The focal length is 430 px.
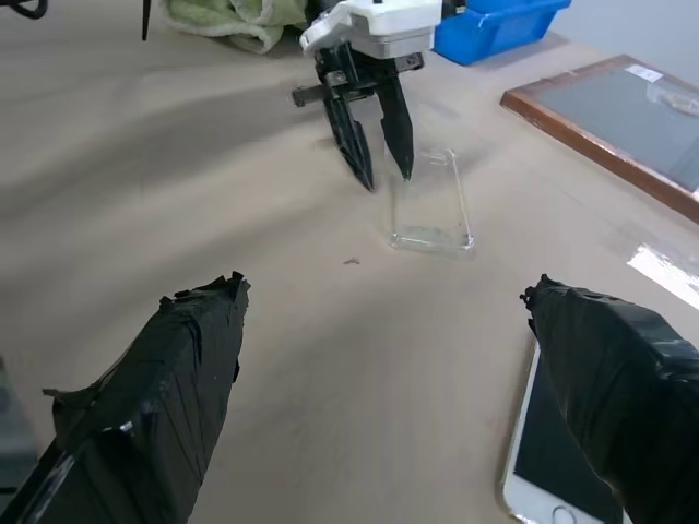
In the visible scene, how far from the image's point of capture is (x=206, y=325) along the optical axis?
77 mm

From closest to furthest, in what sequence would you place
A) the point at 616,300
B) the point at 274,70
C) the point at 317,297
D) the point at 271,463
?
the point at 616,300 → the point at 271,463 → the point at 317,297 → the point at 274,70

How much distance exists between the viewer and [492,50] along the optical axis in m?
0.517

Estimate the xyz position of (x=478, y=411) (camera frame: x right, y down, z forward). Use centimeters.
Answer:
(6.4, 7.1, 20.5)

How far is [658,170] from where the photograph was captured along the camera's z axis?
0.355 metres

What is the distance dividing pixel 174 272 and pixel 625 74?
0.559 meters

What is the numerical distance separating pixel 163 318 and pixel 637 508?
0.081m

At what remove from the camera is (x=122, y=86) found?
1.171 feet

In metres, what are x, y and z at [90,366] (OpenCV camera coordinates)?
(-0.116, 0.048, 0.194)

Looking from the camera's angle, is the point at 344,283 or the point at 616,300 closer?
the point at 616,300

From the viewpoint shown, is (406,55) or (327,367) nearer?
(327,367)

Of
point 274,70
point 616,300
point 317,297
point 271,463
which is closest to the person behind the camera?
point 616,300

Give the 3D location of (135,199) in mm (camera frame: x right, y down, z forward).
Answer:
(-132, -39, 271)

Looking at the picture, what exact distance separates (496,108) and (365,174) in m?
0.202

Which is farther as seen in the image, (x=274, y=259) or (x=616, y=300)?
(x=274, y=259)

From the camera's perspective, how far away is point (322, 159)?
32.6 centimetres

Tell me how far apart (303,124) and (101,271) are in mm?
196

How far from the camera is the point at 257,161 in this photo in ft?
1.034

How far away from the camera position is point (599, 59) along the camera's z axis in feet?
1.839

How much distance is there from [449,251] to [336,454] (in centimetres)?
14.7

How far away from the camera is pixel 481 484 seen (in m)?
0.182

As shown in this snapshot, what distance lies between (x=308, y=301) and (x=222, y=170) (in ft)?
0.418

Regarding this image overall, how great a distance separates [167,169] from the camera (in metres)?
0.295
